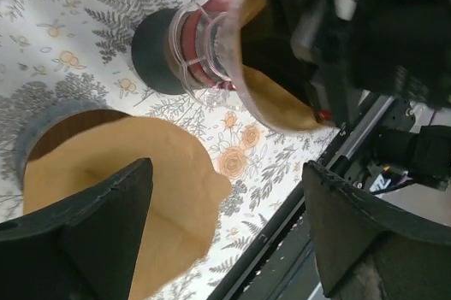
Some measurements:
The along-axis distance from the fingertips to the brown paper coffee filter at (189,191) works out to 21 millimetres.
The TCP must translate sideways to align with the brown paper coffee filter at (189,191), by 24 millimetres left.
